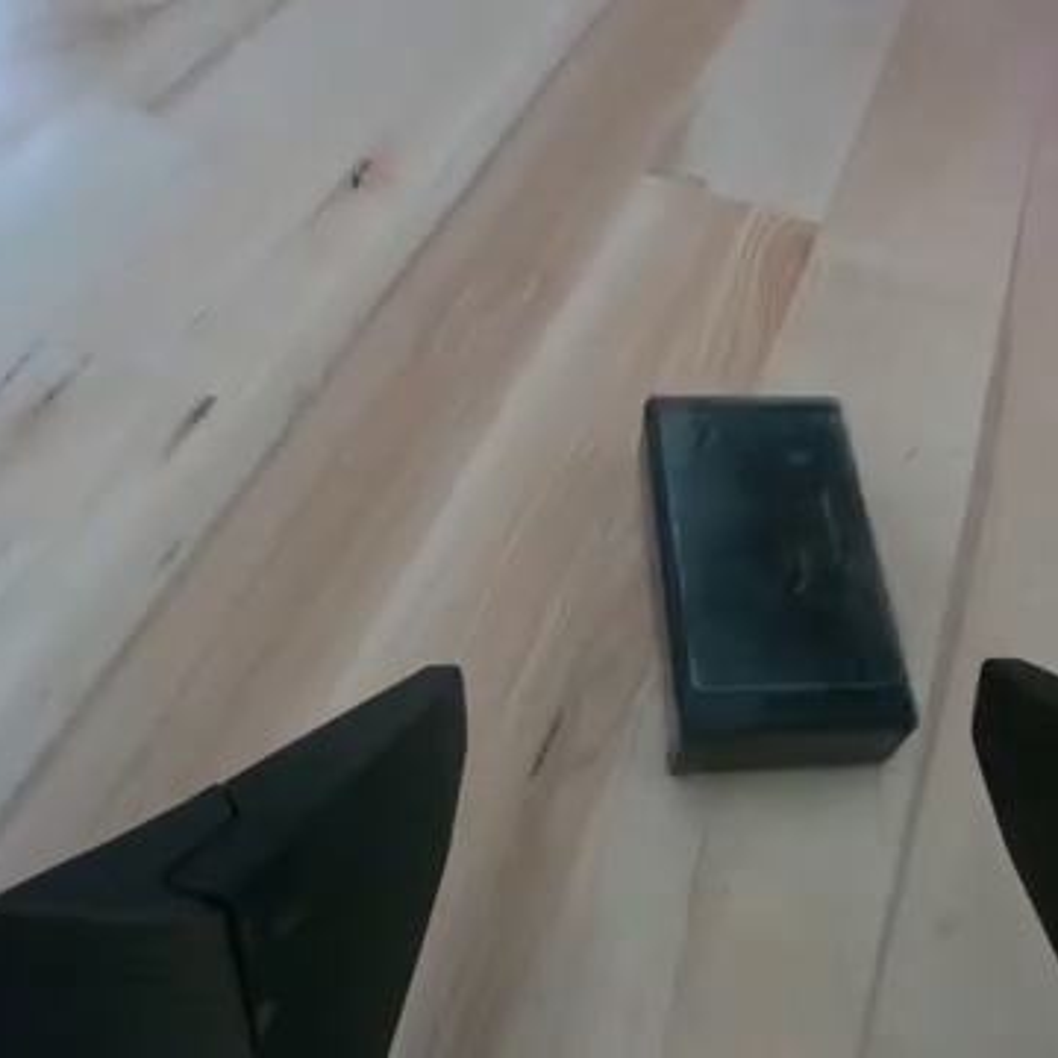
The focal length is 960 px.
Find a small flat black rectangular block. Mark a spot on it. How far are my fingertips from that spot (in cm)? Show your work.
Where the fingertips would meet: at (734, 704), depth ~ 11.0 cm
Small flat black rectangular block: at (774, 577), depth ~ 14.7 cm
Ahead = object depth - fingertip depth = 14.7 - 11.0 = 3.7 cm
Right of the fingertips ~ 1.0 cm
Down from the fingertips ~ -1.3 cm
Straight-line distance = sqrt(ahead**2 + right**2 + down**2) = sqrt(3.7**2 + 1.0**2 + (-1.3)**2) = 4.0 cm
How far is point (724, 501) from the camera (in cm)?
15.4
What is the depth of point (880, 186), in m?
0.235
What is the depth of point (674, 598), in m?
0.144
